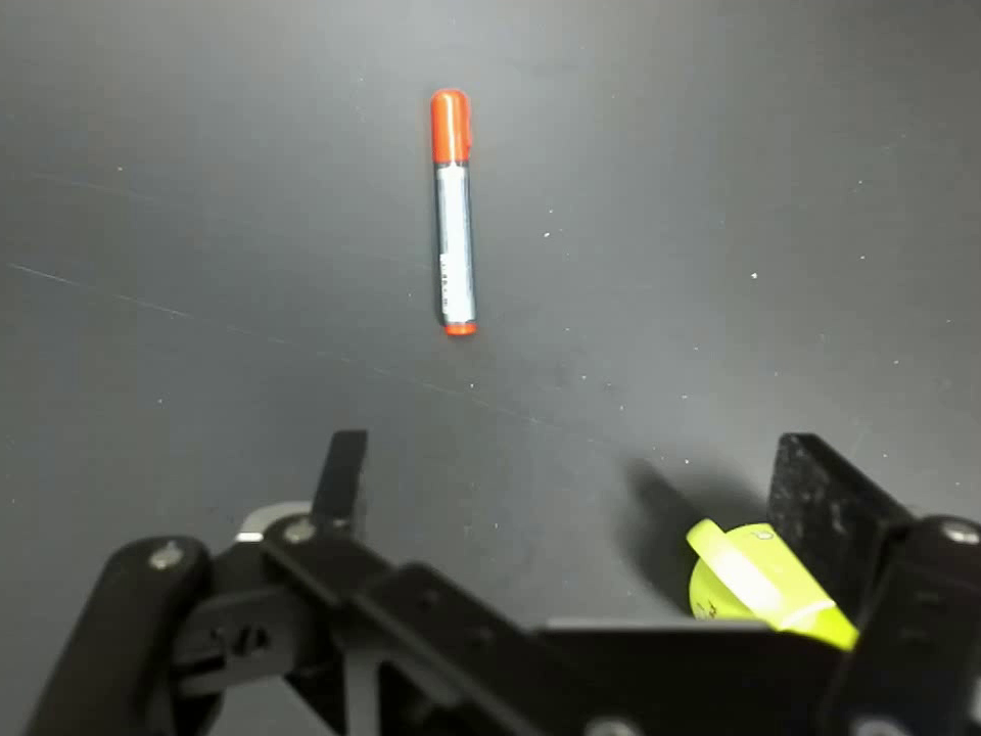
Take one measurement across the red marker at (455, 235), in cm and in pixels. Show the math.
Actual span ≈ 13.2 cm
Endpoints: (449, 90), (460, 335)
Apparent span = sqrt((460 - 449)^2 + (335 - 90)^2) = 245 px
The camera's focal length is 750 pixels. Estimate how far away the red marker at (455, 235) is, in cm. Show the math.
Depth = focal length * actual span / apparent span = 750 * 13.2 / 245 = 40.4 cm
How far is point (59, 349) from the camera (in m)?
0.44
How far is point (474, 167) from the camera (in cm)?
41.7
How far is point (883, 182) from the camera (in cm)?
41.9
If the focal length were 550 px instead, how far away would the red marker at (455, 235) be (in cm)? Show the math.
Depth = focal length * actual span / apparent span = 550 * 13.2 / 245 = 29.6 cm
